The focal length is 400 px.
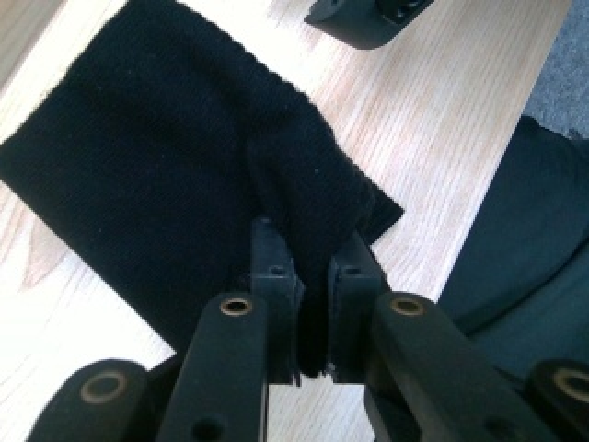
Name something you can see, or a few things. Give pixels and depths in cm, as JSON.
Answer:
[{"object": "black knitted cloth", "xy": [162, 174], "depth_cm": 8.5}]

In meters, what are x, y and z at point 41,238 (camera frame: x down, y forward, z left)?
(0.006, 0.132, 0.089)

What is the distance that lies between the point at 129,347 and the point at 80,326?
0.060ft

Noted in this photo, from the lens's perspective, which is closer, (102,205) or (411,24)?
(102,205)

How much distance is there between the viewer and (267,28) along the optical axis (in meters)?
0.15

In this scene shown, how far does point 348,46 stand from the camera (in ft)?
0.51

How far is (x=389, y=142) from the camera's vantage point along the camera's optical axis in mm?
153

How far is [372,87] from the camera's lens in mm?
155

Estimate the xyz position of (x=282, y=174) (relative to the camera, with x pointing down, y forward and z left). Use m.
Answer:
(-0.010, 0.083, 0.003)

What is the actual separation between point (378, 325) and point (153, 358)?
92 millimetres

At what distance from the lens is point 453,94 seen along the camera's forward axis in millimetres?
159

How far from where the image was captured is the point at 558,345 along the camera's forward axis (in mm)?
212

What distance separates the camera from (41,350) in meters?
0.13

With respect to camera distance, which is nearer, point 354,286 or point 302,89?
point 354,286

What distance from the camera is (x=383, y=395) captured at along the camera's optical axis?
7.2 cm

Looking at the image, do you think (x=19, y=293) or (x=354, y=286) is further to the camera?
(x=19, y=293)

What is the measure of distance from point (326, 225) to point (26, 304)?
11.1cm

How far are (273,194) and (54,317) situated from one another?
97 mm
